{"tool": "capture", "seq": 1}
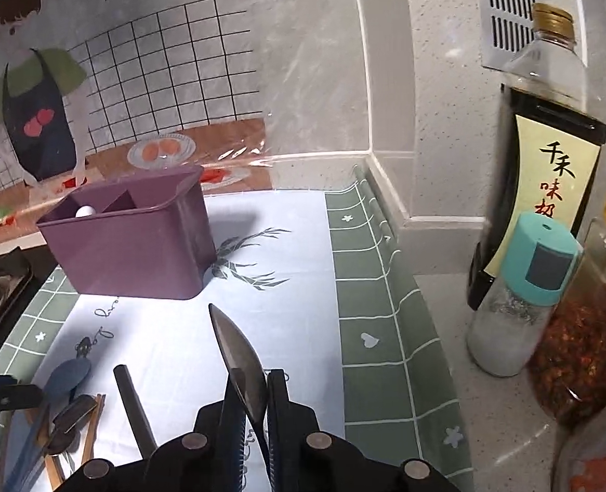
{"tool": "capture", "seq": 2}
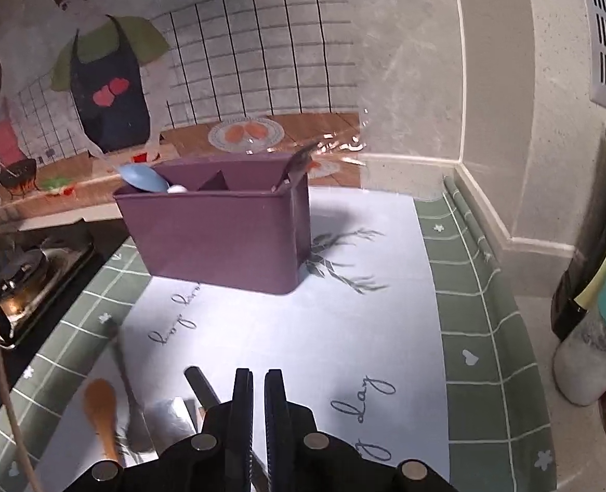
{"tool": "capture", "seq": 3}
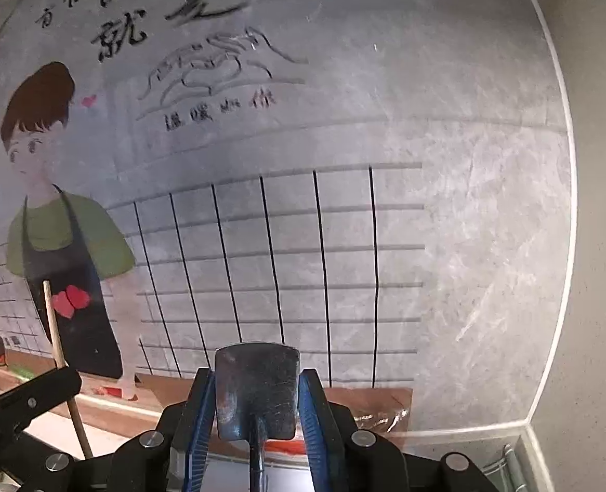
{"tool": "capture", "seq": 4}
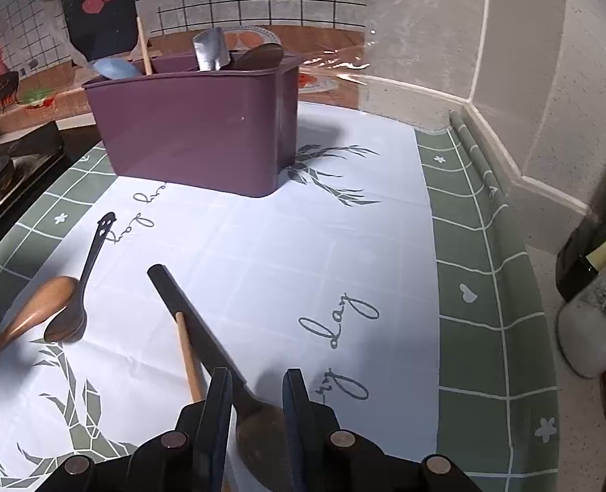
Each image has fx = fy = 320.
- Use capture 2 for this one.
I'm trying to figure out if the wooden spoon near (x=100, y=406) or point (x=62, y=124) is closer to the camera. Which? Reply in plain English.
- Of the two, the wooden spoon near (x=100, y=406) and point (x=62, y=124), the one nearest the camera is the wooden spoon near (x=100, y=406).
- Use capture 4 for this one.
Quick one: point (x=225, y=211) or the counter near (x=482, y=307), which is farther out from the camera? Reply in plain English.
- Measured from the camera, the farther of the counter near (x=482, y=307) and point (x=225, y=211) is point (x=225, y=211).
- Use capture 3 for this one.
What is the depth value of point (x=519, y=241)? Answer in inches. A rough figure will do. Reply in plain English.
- From where the picture was taken, point (x=519, y=241) is about 9 inches away.
